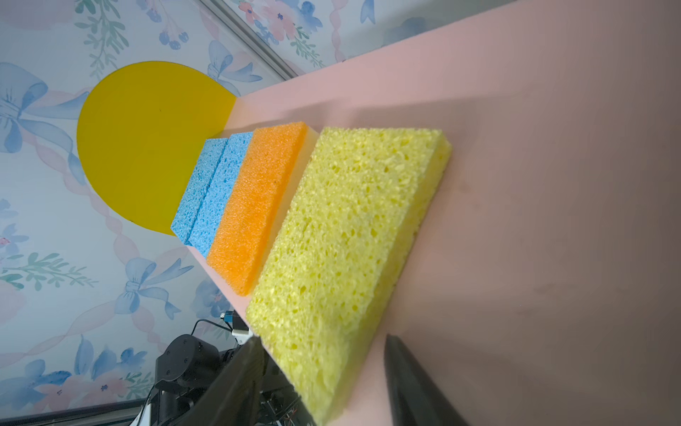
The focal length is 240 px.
The distance from the fingertips to the sponge at (337,259) is 36 millimeters.
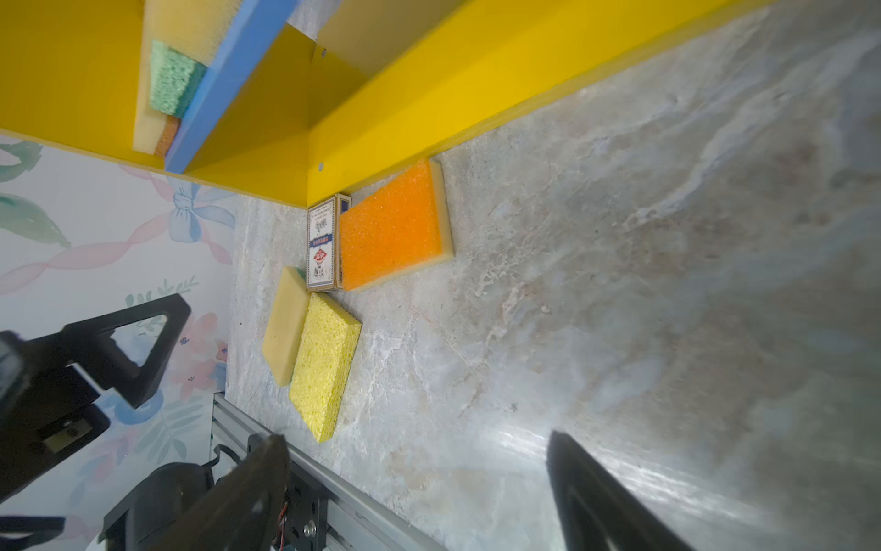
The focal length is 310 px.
The distance from the fingertips to the yellow sponge at (331,329) is 221 millimeters.
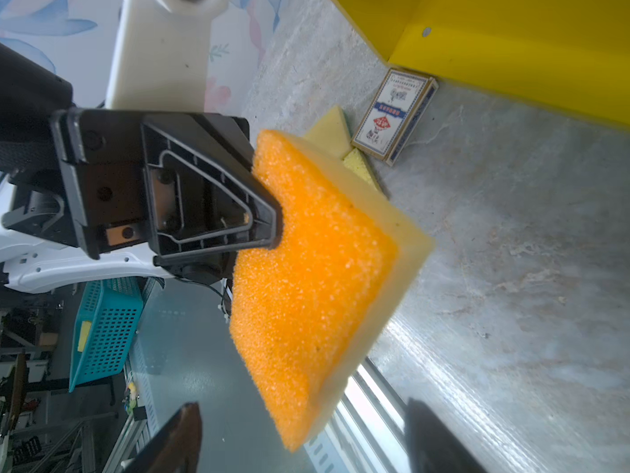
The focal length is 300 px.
The distance from the fingertips to the orange foam sponge is 38 millimeters.
